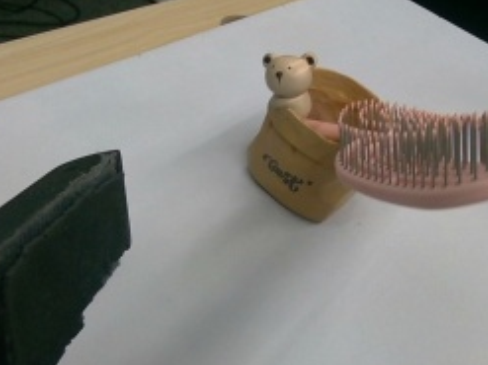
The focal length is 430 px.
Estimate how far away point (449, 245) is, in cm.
31.3
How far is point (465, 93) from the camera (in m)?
0.472
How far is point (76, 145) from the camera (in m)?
0.298
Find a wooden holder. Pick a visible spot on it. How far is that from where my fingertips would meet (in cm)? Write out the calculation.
Where the fingertips would meet: pixel (334, 166), depth ≈ 11.4 cm
Wooden holder: pixel (305, 172), depth ≈ 26.7 cm
Forward = object depth − fingertip depth = 26.7 − 11.4 = 15.3 cm
Right of the fingertips ≈ -0.5 cm
Down from the fingertips ≈ 1.4 cm
Total distance = √(forward² + right² + down²) = √(15.3² + (-0.5)² + 1.4²) = 15.4 cm
